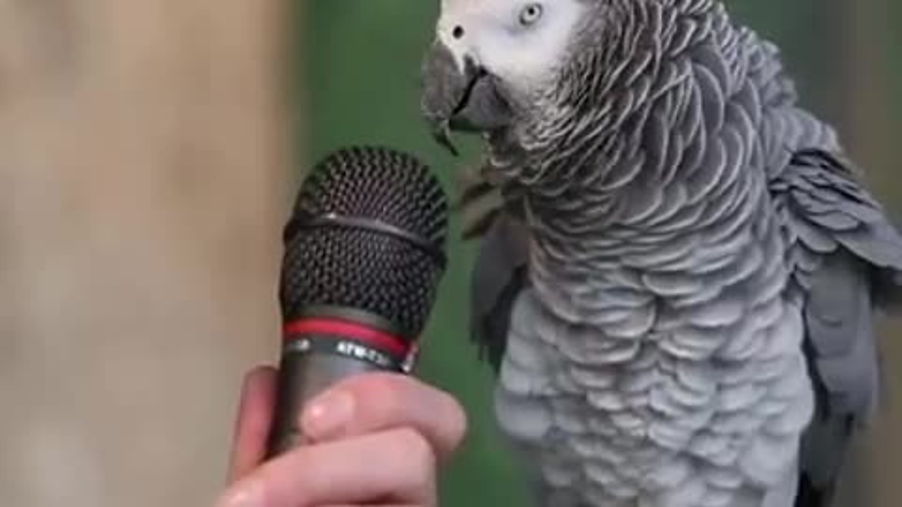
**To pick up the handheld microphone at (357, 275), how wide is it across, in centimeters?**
5 cm

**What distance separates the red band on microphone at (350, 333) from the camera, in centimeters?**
88 cm

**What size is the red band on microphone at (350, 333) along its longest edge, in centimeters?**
4 cm

